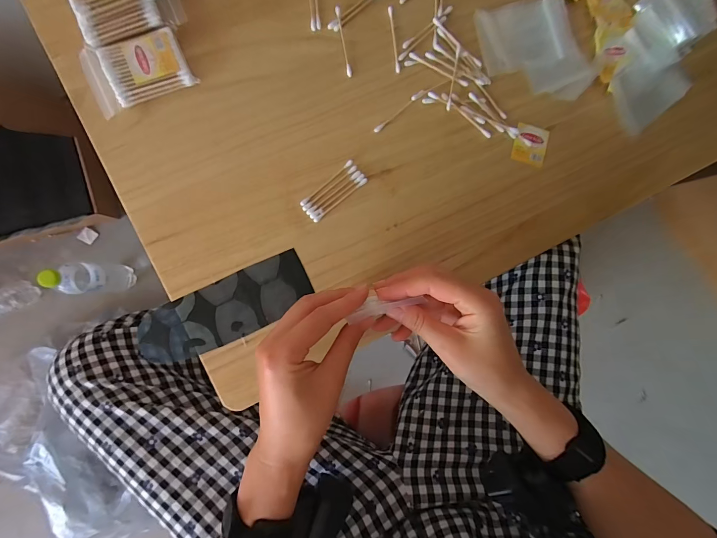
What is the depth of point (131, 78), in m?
0.300
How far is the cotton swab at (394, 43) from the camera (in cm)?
34.9
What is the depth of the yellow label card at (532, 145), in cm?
36.6
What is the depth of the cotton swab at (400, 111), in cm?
34.7
